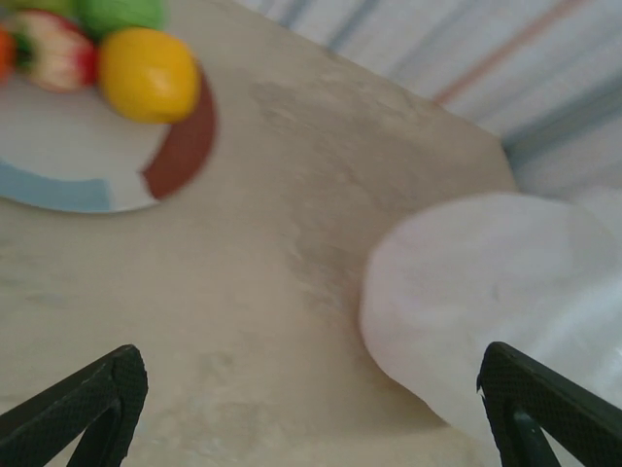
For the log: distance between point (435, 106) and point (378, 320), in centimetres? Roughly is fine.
approx. 54 centimetres
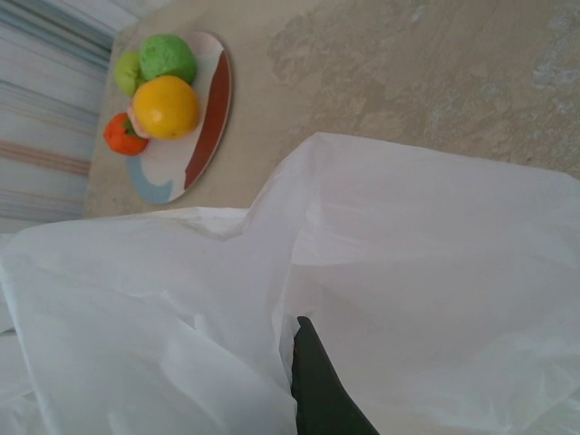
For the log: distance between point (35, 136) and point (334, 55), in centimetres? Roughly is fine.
approx. 62 centimetres
